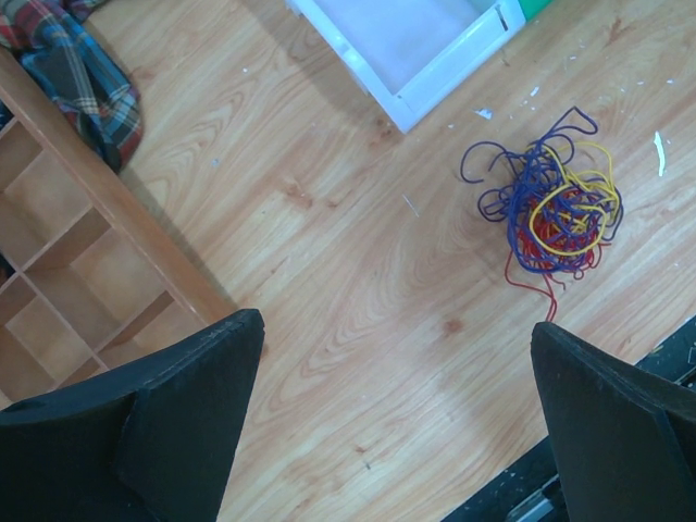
The camera is separated from the spot at pixel (x=474, y=349) by 37 cm.
From where the picture was taken, the spot at pixel (x=150, y=121) is about 44 cm away.
Along the camera's viewing axis, the spot at pixel (x=15, y=349) is 44 cm out.
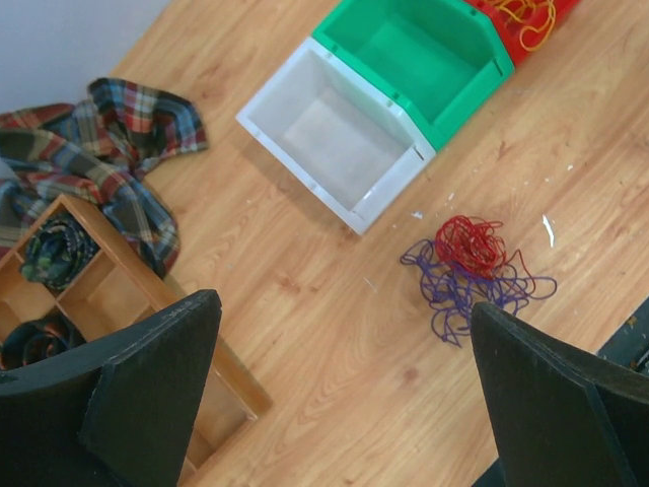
The camera is separated from the spot at pixel (x=486, y=369) by 12 cm.
From where the picture was taken, the spot at pixel (x=398, y=443) is about 45 cm away.
Along the camera's viewing axis, the spot at pixel (x=68, y=168) is 57 cm out.
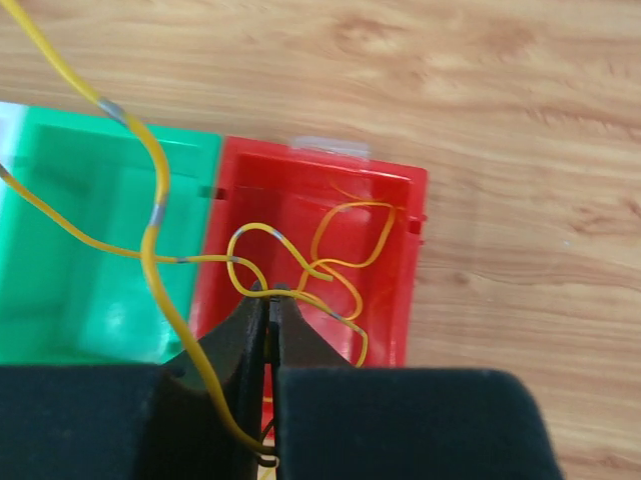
The camera is separated from the spot at pixel (x=199, y=140) by 25 cm.
From where the picture was taken, the spot at pixel (x=640, y=223) is about 33 cm away.
Along the camera's viewing axis, the spot at pixel (x=599, y=24) is 35 cm out.
